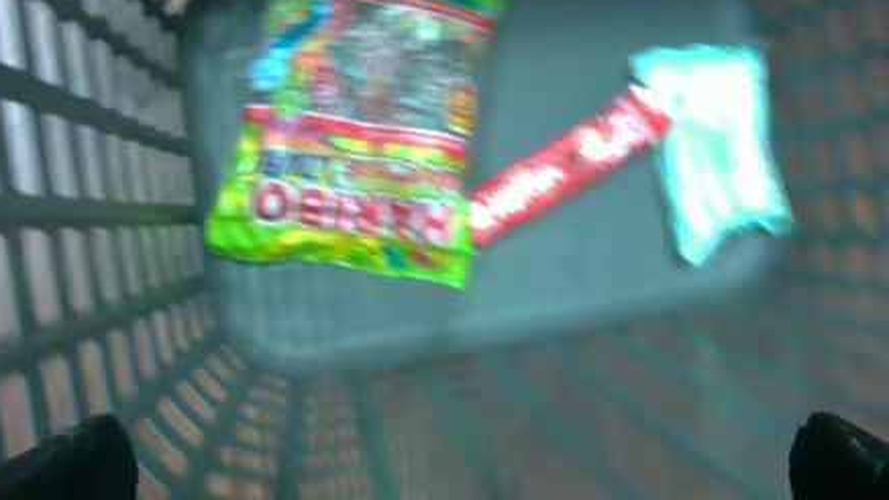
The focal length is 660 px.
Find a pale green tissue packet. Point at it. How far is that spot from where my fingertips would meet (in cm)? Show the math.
Where the fingertips would meet: at (460, 450), depth: about 9.5 cm
Pale green tissue packet: at (724, 192), depth: about 40.8 cm
Forward = object depth - fingertip depth = 40.8 - 9.5 = 31.3 cm
Right of the fingertips: about 16.0 cm
Down from the fingertips: about -4.8 cm
Straight-line distance = sqrt(forward^2 + right^2 + down^2) = sqrt(31.3^2 + 16.0^2 + (-4.8)^2) = 35.5 cm
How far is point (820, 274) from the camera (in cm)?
38.6
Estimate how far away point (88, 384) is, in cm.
20.1
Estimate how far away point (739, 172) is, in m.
0.411
